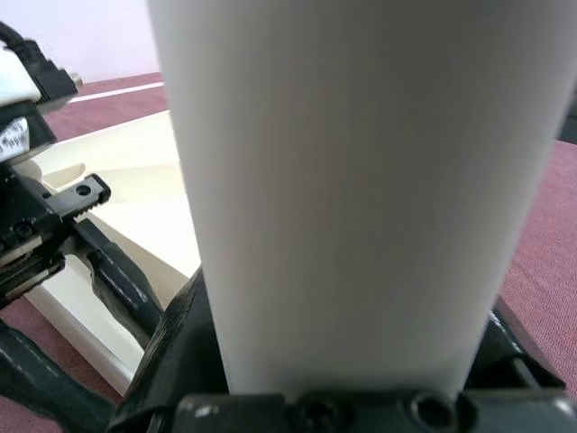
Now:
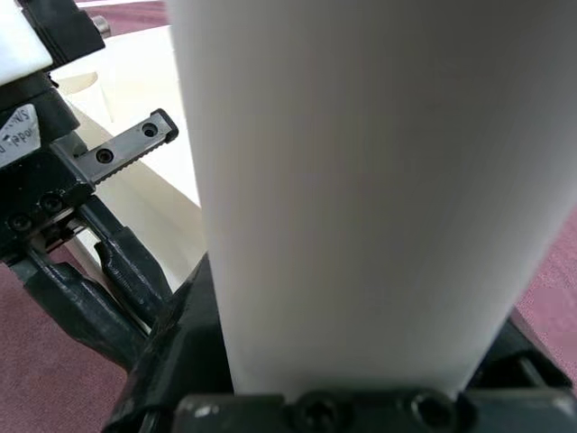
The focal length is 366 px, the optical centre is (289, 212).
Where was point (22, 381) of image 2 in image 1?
out of view
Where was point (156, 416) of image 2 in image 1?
on the gripper
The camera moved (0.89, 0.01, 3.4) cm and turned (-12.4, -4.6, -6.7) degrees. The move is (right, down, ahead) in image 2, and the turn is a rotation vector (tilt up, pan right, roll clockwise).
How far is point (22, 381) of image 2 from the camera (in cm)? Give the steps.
Match in image 1: out of view, so can't triangulate
Estimated depth ≈ 14.4 cm
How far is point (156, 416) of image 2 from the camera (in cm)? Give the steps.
Match in image 1: it moves with the camera, so can't triangulate
Estimated depth ≈ 6.0 cm
